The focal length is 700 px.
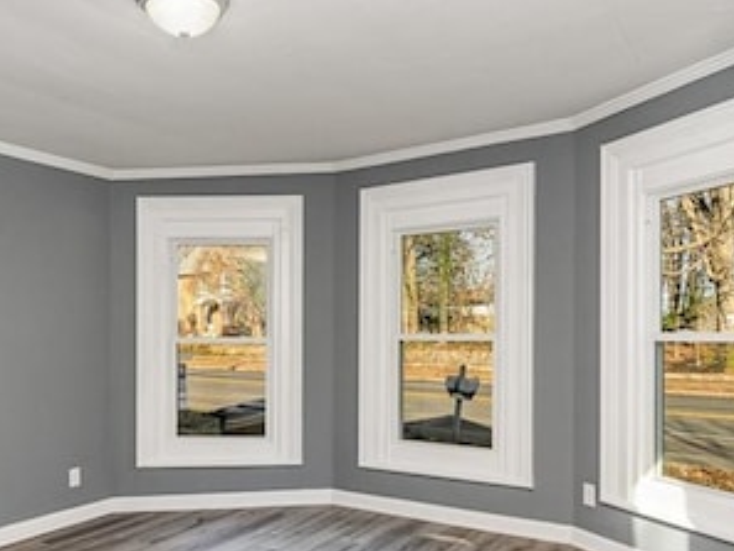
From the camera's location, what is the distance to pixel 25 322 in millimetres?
4287

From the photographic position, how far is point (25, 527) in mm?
4100

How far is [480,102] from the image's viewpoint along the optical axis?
12.7ft

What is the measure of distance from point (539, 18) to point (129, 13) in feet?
5.12

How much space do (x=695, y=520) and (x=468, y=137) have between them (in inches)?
99.6

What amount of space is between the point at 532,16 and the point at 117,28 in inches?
63.2

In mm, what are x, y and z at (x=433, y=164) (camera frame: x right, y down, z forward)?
(418, -712, 4767)

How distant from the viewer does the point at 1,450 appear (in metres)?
4.05

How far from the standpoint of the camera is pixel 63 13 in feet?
8.65

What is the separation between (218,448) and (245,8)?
10.7ft

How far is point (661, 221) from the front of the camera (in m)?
3.84

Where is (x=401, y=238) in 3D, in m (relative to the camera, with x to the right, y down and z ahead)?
(0.22, -0.24, 4.95)

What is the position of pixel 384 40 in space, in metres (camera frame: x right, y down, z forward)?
(0.06, -0.95, 3.00)

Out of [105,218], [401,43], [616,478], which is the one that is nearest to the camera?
[401,43]

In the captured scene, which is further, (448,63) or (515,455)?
(515,455)

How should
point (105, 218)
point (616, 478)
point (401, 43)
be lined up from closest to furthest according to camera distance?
point (401, 43)
point (616, 478)
point (105, 218)

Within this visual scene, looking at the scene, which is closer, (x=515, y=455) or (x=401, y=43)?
(x=401, y=43)

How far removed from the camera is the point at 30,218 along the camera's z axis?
4.38m

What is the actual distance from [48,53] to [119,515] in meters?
3.08

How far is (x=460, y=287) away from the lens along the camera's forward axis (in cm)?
473

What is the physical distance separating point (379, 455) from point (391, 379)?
55 centimetres

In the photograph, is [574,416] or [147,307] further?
[147,307]

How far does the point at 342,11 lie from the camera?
2.71 m
